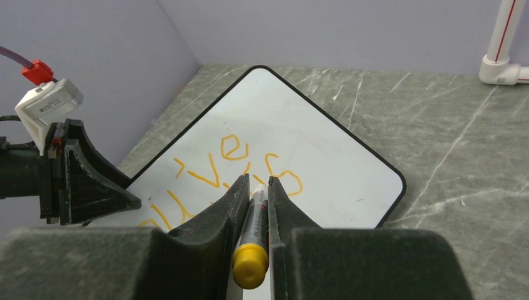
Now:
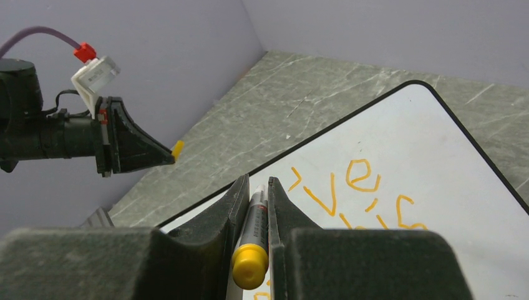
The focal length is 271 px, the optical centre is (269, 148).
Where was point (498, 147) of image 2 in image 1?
[421, 128]
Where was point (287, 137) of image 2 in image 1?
hidden
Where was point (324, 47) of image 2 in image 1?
[257, 55]
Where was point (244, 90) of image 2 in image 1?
[183, 105]
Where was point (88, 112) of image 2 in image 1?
moved
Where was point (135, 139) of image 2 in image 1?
moved
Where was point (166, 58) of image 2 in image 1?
[90, 80]
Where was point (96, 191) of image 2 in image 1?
hidden
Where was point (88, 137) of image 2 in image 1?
moved
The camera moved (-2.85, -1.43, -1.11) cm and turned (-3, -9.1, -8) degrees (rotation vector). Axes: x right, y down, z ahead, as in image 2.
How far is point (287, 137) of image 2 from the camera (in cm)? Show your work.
Same point in image 1: hidden, so can't triangulate
Depth ≈ 62.9 cm
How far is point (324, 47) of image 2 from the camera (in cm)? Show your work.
Same point in image 1: (257, 55)
Lens distortion: small
Corrected for the turn = (257, 55) rotated by (3, 9.1, 8) degrees = (315, 40)
Parallax in x = 315 − 324 = -9 px, too small to triangulate
Depth ≈ 73.7 cm
